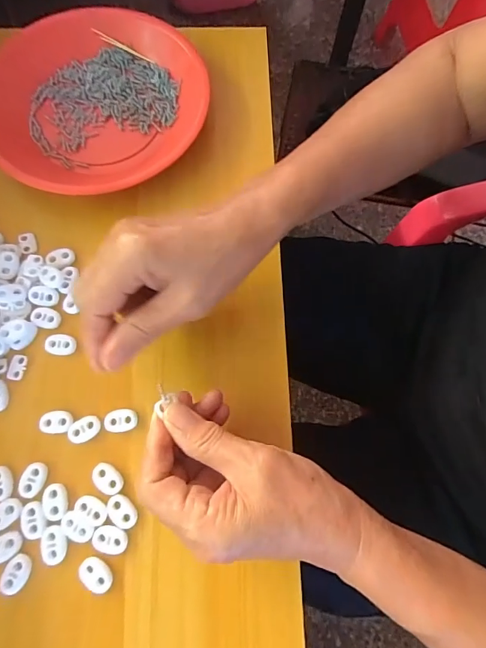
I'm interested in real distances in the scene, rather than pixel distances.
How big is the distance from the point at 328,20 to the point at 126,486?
50.23 inches

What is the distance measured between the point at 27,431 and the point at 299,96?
1.846 ft

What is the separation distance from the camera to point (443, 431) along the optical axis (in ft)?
1.214

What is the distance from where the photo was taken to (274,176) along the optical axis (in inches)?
10.25

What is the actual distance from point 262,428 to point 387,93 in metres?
0.262

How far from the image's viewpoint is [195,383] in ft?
1.010

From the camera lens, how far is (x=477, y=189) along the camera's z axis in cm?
40.3

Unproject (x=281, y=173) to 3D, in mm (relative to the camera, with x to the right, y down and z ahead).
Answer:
(25, -98, 260)

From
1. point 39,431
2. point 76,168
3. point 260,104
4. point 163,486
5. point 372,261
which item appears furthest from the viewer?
point 372,261

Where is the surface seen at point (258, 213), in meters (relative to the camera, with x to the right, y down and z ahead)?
(0.010, -0.067, 0.244)

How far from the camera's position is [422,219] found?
0.433m

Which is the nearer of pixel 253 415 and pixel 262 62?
pixel 253 415

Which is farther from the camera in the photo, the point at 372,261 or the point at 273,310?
the point at 372,261

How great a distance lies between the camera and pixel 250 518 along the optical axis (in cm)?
21.8

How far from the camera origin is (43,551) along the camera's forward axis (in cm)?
27.3

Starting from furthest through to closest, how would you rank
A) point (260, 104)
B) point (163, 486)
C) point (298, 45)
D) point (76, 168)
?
point (298, 45)
point (260, 104)
point (76, 168)
point (163, 486)

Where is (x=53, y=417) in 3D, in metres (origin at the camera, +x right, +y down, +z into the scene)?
(-0.135, 0.066, 0.296)

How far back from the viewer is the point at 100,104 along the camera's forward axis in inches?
14.36

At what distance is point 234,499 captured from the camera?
0.725ft

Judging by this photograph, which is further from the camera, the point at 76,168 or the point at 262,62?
the point at 262,62

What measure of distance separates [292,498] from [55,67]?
42.3 centimetres

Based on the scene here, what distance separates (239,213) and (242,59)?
0.252 m

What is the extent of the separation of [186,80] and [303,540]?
0.368m
